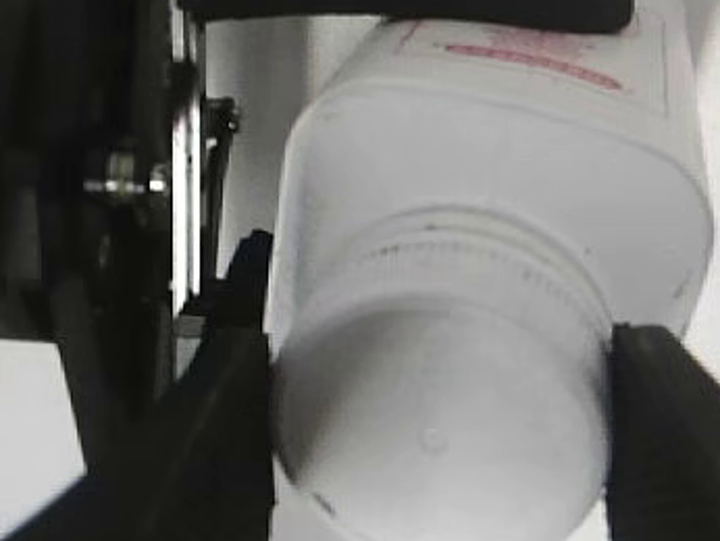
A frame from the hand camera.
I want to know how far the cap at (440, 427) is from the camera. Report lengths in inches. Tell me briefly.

The depth of the cap at (440, 427) is 4.6 inches.

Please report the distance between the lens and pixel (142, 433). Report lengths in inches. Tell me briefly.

The range from the camera to pixel (142, 433) is 3.8 inches.

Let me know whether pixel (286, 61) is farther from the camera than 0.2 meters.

yes

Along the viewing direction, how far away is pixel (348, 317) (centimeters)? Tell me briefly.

The distance between the lens and pixel (348, 317) is 11.6 centimeters.

